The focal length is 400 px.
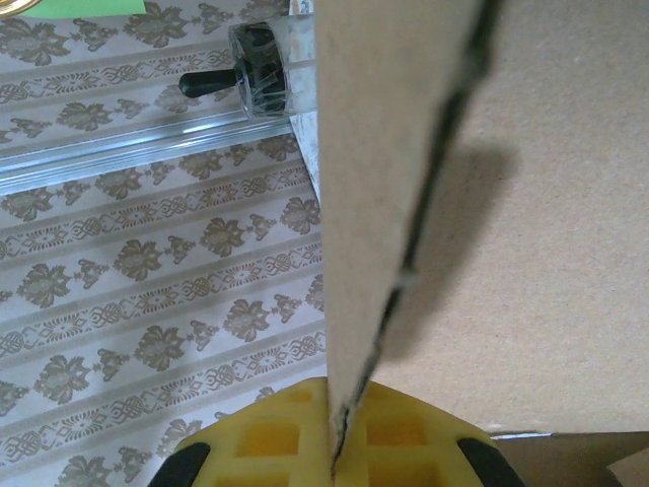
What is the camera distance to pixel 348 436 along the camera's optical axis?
6.3 cm

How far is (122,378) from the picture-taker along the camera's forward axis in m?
0.57

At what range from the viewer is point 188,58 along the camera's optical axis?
0.53 m

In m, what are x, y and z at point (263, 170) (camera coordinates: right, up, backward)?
(-0.112, 0.126, -0.693)

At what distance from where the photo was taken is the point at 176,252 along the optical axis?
24.98 inches

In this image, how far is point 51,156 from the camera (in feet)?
1.99

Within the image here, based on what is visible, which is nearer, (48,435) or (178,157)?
(48,435)

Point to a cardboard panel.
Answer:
(527,203)

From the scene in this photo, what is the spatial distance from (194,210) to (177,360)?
0.24 m

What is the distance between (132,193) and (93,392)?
308mm

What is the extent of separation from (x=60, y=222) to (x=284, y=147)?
38.2 centimetres

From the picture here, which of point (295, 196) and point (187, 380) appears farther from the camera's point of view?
point (295, 196)

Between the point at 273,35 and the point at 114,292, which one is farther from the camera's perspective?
the point at 114,292

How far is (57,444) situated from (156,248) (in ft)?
0.99

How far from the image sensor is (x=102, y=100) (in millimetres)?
550

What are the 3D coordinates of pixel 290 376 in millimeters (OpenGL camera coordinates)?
(-57, -207, -614)

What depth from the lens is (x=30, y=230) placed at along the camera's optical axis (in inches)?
23.82

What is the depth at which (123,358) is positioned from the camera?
1.911 ft
